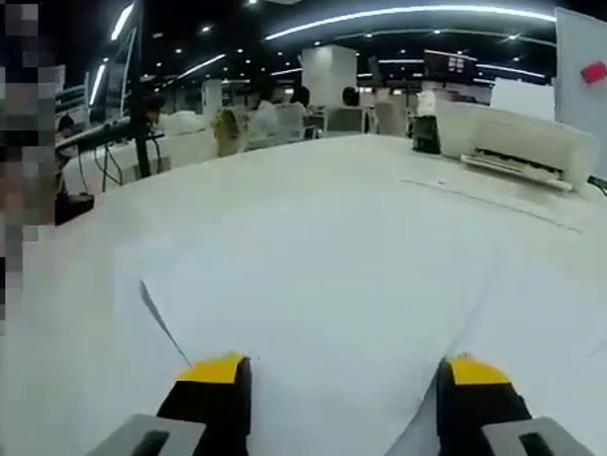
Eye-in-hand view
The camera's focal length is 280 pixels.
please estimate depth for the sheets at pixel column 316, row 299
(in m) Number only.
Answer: 0.164
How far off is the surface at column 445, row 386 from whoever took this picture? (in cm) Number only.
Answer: 7.3
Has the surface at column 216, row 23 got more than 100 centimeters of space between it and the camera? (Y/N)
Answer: Y
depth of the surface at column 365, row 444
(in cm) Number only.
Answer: 7.9
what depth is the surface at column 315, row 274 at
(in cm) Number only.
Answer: 18.9
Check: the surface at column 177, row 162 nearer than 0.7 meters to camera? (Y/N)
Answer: N
